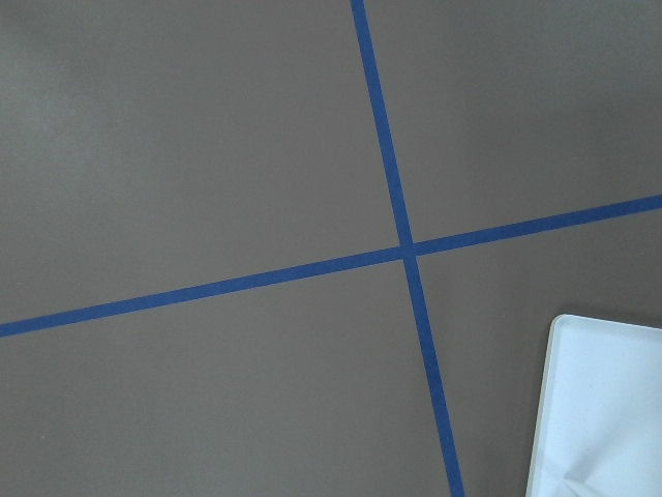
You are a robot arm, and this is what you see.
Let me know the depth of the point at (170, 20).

15.3 in.

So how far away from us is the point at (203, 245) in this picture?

14.9 in.

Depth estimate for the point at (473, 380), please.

14.1 in.

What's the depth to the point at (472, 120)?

14.5 in.

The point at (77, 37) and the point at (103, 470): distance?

13.7 in.

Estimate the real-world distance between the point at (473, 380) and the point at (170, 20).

14.6 in.

